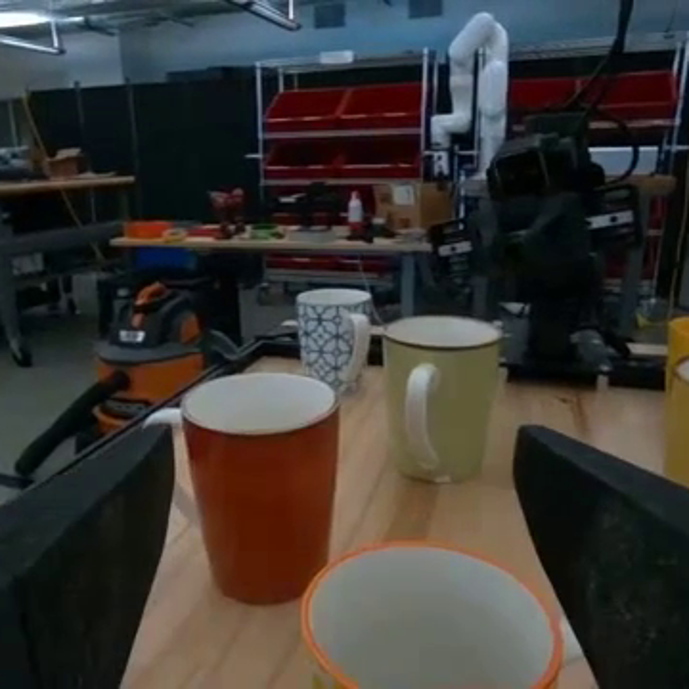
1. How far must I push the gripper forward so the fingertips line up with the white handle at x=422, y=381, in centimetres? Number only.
32.0
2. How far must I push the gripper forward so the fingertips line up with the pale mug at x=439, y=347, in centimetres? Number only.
33.7
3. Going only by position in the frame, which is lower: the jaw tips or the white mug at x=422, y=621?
the white mug at x=422, y=621
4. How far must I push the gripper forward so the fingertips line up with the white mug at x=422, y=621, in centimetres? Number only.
9.1
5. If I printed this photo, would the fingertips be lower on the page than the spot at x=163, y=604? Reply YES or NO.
NO
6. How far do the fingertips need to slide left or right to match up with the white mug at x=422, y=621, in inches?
1.4 right
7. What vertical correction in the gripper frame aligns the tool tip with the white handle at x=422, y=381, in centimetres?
12.0 down
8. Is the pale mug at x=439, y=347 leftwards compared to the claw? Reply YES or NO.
NO
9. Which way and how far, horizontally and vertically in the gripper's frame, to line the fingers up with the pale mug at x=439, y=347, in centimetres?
9.1 right, 9.9 down
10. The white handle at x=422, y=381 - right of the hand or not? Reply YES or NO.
YES
